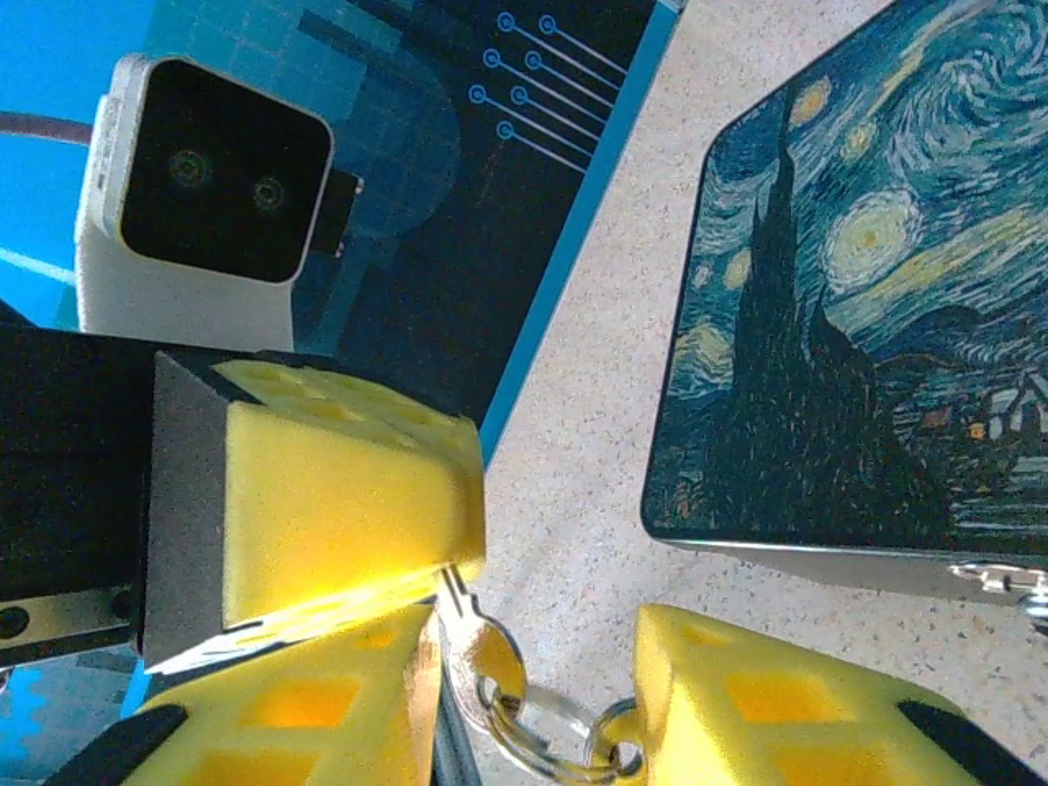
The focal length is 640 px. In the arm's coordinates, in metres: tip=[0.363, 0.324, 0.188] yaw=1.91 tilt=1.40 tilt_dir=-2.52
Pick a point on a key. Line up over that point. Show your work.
Key: pixel (454, 595)
Spot straight below the gripper: (929, 737)
Error right in the image ≈ -0.007 m
Error up in the image ≈ 0.007 m
Image right, in the arm's axes = (cos(yaw), sin(yaw)) = (cos(1.91), sin(1.91)) = (-0.333, 0.943)
Image up, in the arm's axes = (-sin(yaw), cos(yaw)) = (-0.943, -0.333)
Move = error right * image right + error up * image up = -0.007 * (-0.333, 0.943) + 0.007 * (-0.943, -0.333) = (-0.004, -0.009) m
Target = tip + move = (0.363, 0.324) + (-0.004, -0.009) = (0.359, 0.315) m
Length of the move = sqrt((-0.004)^2 + (-0.009)^2) = 0.010 m
Already lined up (within 0.02 m)? 0.010 < 0.02, so yes
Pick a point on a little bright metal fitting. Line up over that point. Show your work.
Little bright metal fitting: pixel (1002, 577)
Spot straight below the gripper: (929, 737)
Error right in the image ≈ 0.024 m
Error up in the image ≈ 0.026 m
Image right, in the arm's axes = (cos(yaw), sin(yaw)) = (cos(1.91), sin(1.91)) = (-0.333, 0.943)
Image up, in the arm's axes = (-sin(yaw), cos(yaw)) = (-0.943, -0.333)
Move = error right * image right + error up * image up = 0.024 * (-0.333, 0.943) + 0.026 * (-0.943, -0.333) = (-0.033, 0.014) m
Target = tip + move = (0.363, 0.324) + (-0.033, 0.014) = (0.330, 0.338) m
Length of the move = sqrt((-0.033)^2 + 0.014^2) = 0.036 m
Already lined up (within 0.02 m)? 0.036 >= 0.02, so no
